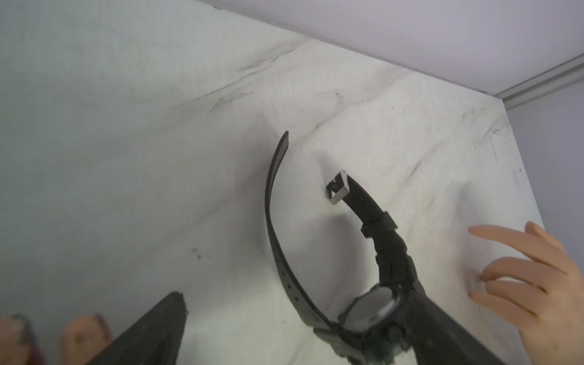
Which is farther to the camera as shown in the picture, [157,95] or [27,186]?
[157,95]

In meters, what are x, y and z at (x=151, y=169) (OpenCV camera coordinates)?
(-0.073, -0.006, 0.122)

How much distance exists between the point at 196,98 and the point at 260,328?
0.427 feet

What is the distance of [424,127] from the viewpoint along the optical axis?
0.837ft

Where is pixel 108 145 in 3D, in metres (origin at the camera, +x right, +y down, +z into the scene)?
(-0.090, -0.017, 0.115)

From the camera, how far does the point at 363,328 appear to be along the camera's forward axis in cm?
11.7

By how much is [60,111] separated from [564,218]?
65.3 centimetres

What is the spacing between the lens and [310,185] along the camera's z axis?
166 millimetres

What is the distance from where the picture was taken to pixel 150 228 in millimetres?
117

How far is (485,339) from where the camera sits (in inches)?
8.90

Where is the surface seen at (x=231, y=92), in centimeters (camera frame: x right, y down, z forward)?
(-3.9, -5.6, 15.2)

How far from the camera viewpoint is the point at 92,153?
0.367 feet

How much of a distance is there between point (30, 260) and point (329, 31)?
25.7 centimetres

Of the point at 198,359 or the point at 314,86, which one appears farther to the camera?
the point at 314,86

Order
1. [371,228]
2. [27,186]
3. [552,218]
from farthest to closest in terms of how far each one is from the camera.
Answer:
1. [552,218]
2. [371,228]
3. [27,186]

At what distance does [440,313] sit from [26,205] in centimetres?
16.5

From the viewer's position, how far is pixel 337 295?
0.519 feet

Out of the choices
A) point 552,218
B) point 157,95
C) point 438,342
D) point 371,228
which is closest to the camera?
point 438,342

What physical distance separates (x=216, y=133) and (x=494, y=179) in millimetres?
374

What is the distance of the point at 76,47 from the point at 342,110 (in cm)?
17.3

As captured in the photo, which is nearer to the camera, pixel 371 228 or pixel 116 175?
pixel 116 175

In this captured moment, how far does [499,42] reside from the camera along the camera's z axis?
282 millimetres

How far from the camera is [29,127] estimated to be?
10.3cm
